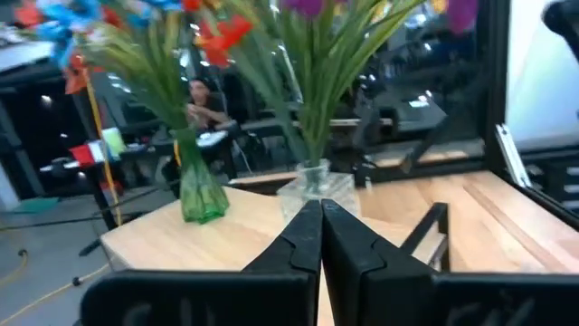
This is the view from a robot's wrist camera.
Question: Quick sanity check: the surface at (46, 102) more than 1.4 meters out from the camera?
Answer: Yes.

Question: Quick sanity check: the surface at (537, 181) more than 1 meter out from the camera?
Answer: No.

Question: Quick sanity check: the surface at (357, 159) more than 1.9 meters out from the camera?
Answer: No.

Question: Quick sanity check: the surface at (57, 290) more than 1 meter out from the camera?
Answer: Yes.

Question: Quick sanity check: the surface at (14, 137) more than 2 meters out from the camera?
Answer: Yes.

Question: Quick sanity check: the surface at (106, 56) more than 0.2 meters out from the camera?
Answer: Yes.

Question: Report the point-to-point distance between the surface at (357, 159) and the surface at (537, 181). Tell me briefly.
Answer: 0.435 meters or so.

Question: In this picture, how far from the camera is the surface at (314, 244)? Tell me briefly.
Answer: Approximately 0.071 meters.

